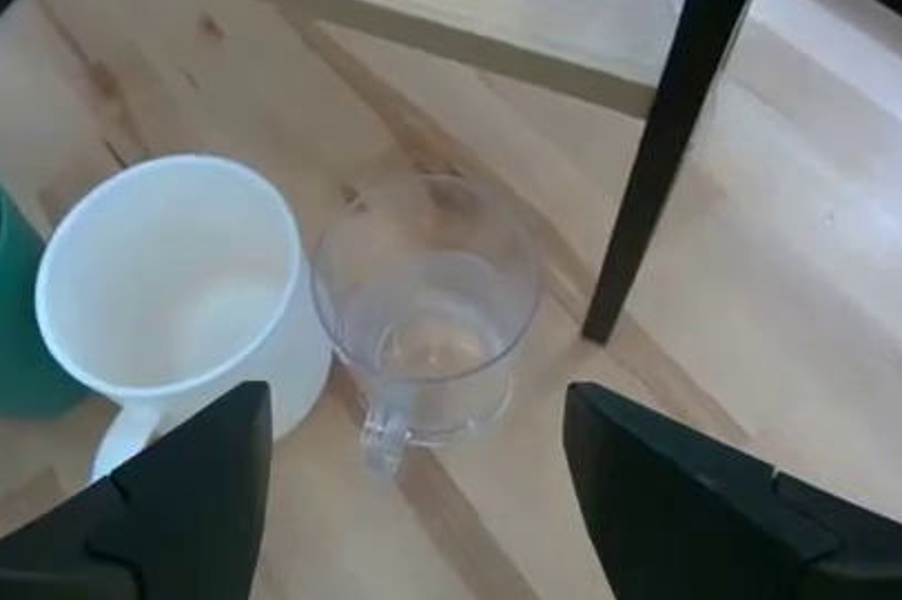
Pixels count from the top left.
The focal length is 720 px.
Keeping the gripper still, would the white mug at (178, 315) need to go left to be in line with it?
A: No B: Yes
A
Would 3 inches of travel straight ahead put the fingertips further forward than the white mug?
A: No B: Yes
A
